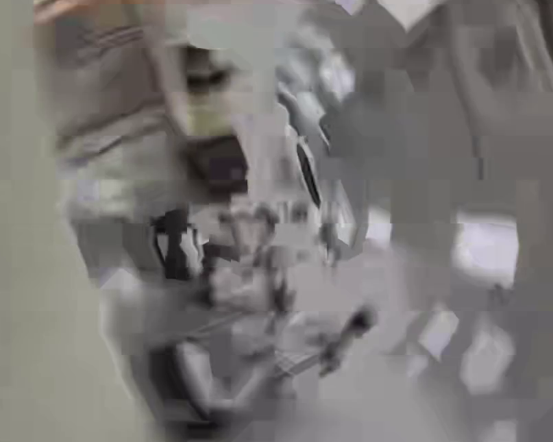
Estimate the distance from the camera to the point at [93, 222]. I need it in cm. 231.5 cm
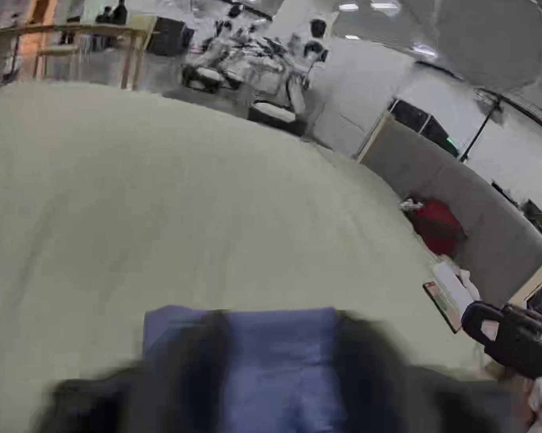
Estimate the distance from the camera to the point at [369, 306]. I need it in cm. 35.1 cm
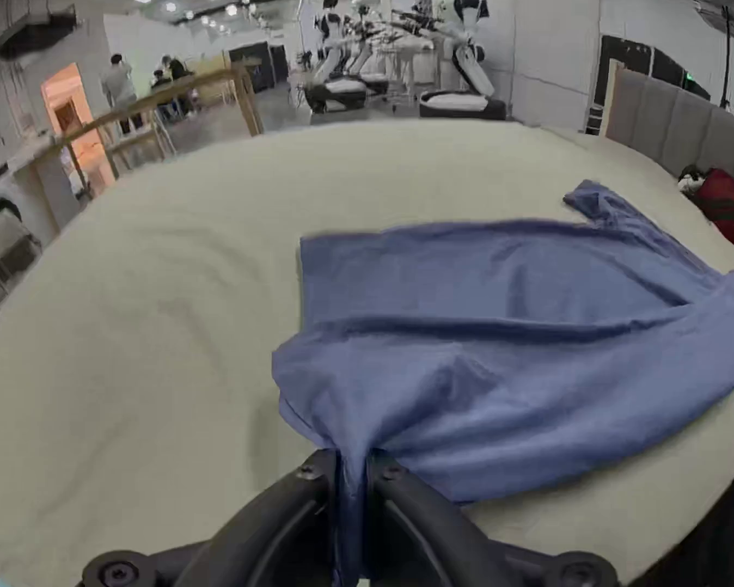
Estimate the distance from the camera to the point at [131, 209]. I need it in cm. 58.2 cm
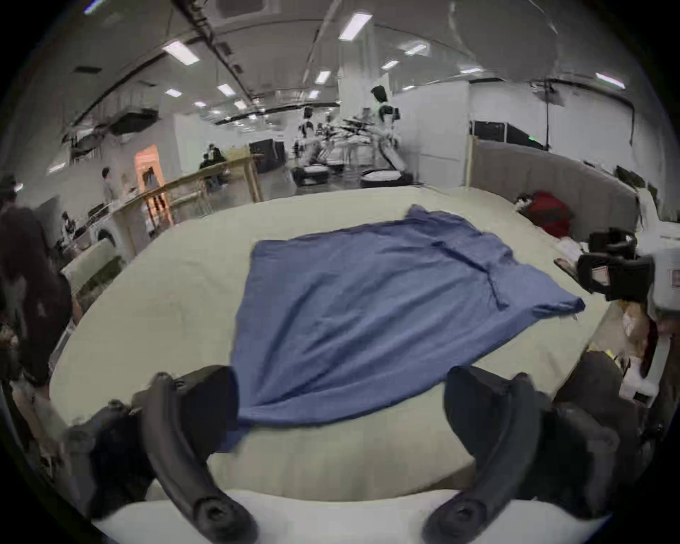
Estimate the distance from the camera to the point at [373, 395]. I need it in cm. 19.6 cm
